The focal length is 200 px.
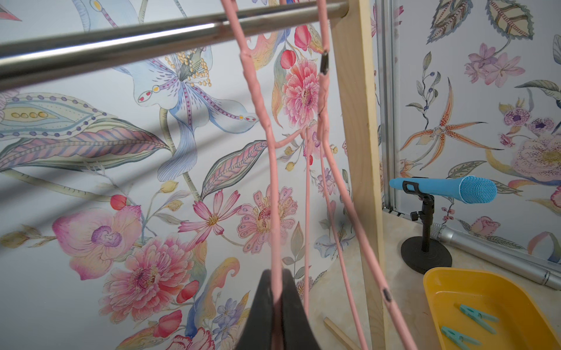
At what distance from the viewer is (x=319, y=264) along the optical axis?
21.95 inches

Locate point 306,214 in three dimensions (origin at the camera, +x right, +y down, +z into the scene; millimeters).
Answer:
(69, 100, 482)

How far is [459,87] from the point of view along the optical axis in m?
0.478

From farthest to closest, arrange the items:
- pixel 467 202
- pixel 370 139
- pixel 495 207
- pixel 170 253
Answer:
pixel 495 207
pixel 467 202
pixel 170 253
pixel 370 139

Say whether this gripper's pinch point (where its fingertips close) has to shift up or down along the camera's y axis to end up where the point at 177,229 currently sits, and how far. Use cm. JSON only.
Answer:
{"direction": "down", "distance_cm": 3.4}

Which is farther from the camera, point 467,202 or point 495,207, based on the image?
point 495,207

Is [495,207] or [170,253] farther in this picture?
[495,207]

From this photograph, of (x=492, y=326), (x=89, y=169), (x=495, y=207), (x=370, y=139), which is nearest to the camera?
(x=370, y=139)

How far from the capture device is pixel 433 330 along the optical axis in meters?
0.411

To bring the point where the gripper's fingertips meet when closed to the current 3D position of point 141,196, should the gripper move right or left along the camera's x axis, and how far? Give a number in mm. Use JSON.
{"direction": "left", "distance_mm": 186}

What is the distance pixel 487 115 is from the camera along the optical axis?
18.22 inches

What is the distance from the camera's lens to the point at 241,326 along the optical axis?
419 millimetres

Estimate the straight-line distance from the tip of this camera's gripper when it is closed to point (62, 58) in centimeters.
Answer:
10.9

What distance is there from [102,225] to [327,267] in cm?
54.3

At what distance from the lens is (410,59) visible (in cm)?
52.6

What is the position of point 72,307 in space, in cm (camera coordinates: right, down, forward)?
(-25.5, 15.9, 24.3)

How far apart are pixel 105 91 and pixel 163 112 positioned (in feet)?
0.198

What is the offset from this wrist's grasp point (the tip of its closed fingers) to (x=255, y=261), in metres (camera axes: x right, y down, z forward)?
(-0.048, 0.127, 0.315)

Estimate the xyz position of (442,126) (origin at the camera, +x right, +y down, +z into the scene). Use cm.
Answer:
(45.1, -11.5, 53.8)

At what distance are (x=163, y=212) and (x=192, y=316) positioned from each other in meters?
0.193

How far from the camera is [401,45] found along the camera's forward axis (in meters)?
0.528

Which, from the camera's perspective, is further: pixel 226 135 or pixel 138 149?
pixel 226 135

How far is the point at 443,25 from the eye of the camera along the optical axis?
0.451 metres

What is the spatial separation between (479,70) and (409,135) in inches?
8.29

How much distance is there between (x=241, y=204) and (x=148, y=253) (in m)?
0.155

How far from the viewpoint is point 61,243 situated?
0.744ft

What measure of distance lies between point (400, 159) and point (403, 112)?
6.06 inches
